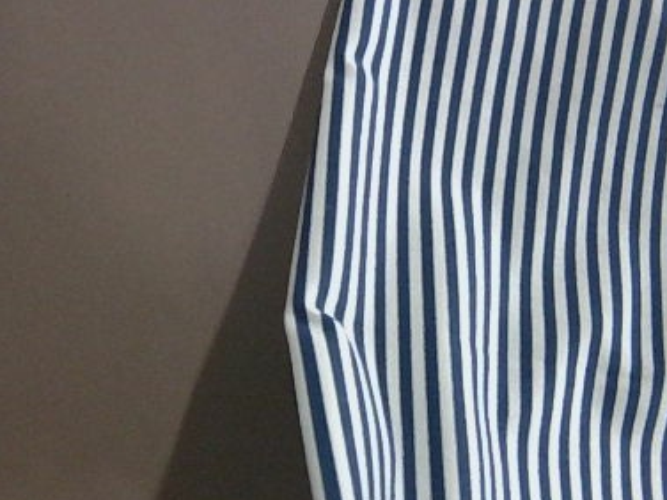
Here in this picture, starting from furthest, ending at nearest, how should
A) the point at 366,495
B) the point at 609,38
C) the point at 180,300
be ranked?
the point at 609,38 > the point at 180,300 > the point at 366,495

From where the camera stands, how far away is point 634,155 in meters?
0.253

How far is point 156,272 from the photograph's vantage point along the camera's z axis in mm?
220

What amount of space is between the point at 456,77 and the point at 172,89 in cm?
8.1

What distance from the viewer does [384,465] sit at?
21.0cm

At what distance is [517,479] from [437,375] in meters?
0.038

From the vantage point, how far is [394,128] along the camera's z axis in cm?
23.4

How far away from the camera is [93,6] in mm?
223

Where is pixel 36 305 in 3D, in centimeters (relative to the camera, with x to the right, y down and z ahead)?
(-7.9, 1.5, 21.5)

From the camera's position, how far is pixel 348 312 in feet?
0.729

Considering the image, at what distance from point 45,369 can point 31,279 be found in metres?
0.024

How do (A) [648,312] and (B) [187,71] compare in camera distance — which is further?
(A) [648,312]

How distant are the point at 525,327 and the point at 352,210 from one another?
61 millimetres

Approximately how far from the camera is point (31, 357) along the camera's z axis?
0.700 feet

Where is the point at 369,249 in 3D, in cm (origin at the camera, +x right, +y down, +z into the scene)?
(1.0, 0.0, 22.8)

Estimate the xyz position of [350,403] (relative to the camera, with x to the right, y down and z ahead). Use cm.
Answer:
(0.4, 3.7, 20.0)

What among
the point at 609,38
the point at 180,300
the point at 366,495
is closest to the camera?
the point at 366,495

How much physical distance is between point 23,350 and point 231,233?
63 mm

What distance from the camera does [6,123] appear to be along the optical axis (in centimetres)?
21.7

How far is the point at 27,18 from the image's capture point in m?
0.220

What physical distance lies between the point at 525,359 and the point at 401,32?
9.9 cm

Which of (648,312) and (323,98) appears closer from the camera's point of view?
(323,98)

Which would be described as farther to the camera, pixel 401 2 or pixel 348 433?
pixel 401 2
